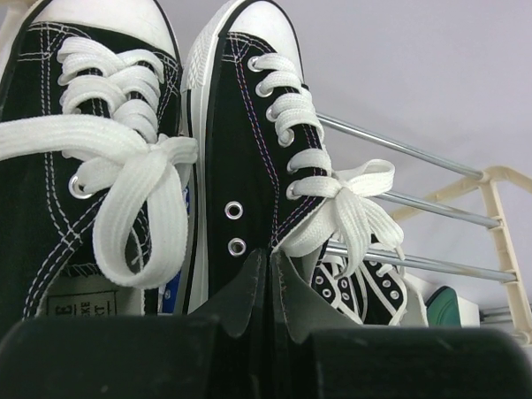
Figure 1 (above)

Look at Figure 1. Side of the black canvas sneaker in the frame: left.
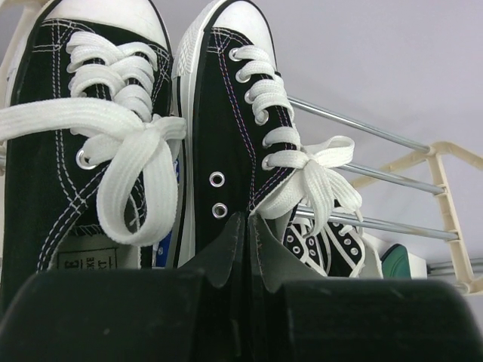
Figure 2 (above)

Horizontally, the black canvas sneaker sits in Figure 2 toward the left.
